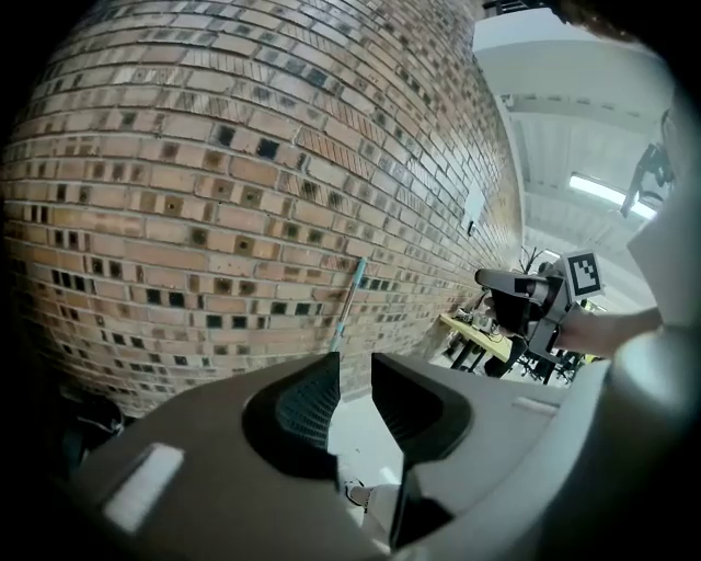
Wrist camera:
**Please tell me the depth of point 362,256 as seen from the camera. Report lengths in mm. Digits only.**
583

**If I'm looking through this camera, how far away is point 367,176 (mm)? Digits only.**
464

**how far away is point 494,217 from the camera in this shot
Report lengths in mm. Digits only.**
1181

**What's the distance from my viewpoint to point 439,178 (mm)? Digits only.**
624

**Along the viewing direction, how far away is point 502,262 (mm)? Digits only.**
2053

**Could you work out the distance between point 439,178 and point 502,262 (mm)? Digits only.**
2432

**I want to know how far point 302,183 is from the camera. Report lengths in mm. Digits only.**
384

**At what distance from the camera does point 451,338 appear (mm)? Digits only.**
1815

